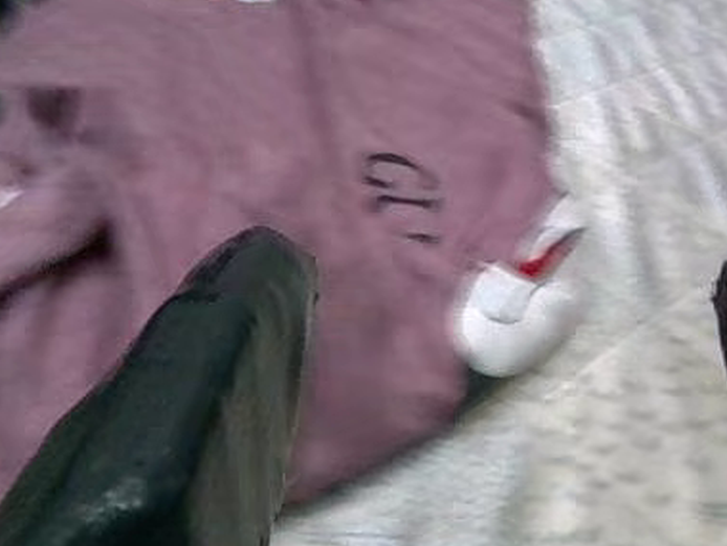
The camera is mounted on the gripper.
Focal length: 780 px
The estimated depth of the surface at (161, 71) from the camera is 57 cm.
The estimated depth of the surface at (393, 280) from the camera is 35 cm.
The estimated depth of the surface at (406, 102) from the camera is 52 cm.
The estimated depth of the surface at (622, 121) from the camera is 57 cm.
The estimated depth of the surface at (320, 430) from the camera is 31 cm.
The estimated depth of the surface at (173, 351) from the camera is 7 cm.
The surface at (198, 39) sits 61 cm from the camera.
